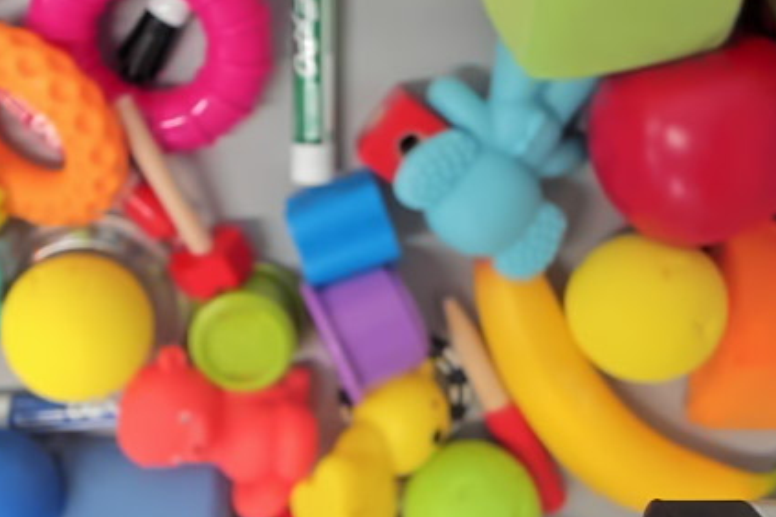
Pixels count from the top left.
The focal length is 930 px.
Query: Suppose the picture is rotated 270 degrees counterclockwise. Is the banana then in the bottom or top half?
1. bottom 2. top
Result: 1
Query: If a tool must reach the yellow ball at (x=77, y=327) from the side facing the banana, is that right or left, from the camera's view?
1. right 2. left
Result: 1
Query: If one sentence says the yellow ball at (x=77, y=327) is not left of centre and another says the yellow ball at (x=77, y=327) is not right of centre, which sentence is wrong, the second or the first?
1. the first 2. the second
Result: 1
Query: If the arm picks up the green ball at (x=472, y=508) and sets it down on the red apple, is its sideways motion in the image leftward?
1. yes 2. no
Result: 2
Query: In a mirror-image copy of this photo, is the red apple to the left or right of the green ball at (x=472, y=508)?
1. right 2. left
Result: 2
